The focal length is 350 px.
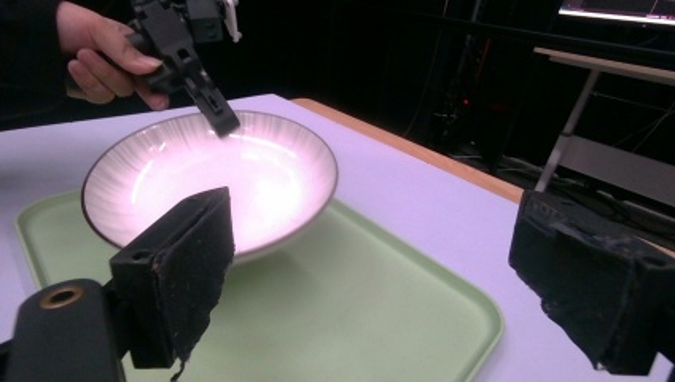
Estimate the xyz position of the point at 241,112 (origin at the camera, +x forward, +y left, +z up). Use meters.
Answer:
(0.333, 0.092, 0.076)

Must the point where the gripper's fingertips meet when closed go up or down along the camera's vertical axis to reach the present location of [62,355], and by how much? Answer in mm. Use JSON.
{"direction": "down", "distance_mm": 17}

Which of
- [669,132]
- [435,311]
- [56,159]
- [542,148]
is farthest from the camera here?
[542,148]

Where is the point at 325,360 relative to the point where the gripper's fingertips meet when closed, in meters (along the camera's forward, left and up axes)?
(0.128, 0.017, -0.112)

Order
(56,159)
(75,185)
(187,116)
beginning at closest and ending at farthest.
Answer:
(187,116) < (75,185) < (56,159)

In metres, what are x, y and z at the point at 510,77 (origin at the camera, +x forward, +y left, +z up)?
(1.920, -0.967, 0.633)

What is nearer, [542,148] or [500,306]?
[500,306]

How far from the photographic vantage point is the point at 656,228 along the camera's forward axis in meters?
1.71

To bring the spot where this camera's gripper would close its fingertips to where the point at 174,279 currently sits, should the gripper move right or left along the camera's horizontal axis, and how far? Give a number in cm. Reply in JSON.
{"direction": "left", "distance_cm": 4.1}

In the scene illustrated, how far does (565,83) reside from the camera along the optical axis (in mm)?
1830

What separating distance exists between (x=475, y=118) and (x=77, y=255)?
2207mm

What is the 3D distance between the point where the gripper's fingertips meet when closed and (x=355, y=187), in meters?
0.34

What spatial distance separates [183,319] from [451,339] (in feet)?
0.80

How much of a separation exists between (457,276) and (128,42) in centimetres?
35.5

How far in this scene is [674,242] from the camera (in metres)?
1.61

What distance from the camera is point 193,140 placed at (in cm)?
32.2

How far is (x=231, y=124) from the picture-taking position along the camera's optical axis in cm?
32.3

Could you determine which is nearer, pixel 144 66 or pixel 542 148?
pixel 144 66

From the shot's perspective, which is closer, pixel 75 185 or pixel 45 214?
pixel 45 214

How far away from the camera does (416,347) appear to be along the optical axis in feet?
0.84

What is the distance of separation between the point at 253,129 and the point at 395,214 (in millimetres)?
188

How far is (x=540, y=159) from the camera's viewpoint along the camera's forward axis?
204.8cm

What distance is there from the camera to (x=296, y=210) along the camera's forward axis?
27.5 centimetres

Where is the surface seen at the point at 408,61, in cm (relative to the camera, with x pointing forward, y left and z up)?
(162.5, -33.6, 60.9)

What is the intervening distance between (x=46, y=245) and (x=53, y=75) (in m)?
0.15

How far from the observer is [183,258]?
0.07m

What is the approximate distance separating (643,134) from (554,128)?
38.6cm
